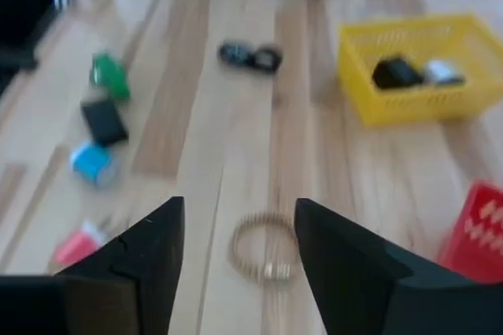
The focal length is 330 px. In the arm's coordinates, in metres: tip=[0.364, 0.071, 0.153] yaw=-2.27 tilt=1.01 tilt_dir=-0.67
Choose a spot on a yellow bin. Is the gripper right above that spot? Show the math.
Yellow bin: pixel (452, 38)
Spot straight below the gripper: (230, 316)
Offset right in the image ≈ 0.264 m
Offset up in the image ≈ 0.281 m
Image right, in the arm's axes = (cos(yaw), sin(yaw)) = (cos(-2.27), sin(-2.27)) = (-0.644, -0.765)
Image up, in the arm's axes = (-sin(yaw), cos(yaw)) = (0.765, -0.644)
Move = offset right · image right + offset up · image up = 0.264 · (-0.644, -0.765) + 0.281 · (0.765, -0.644) = (0.045, -0.383) m
Goal = tip + move = (0.364, 0.071) + (0.045, -0.383) = (0.409, -0.312) m
Distance to move = √(0.045² + (-0.383)²) = 0.386 m
Lined up (within 0.02 m)? 0.386 ≥ 0.02, so no
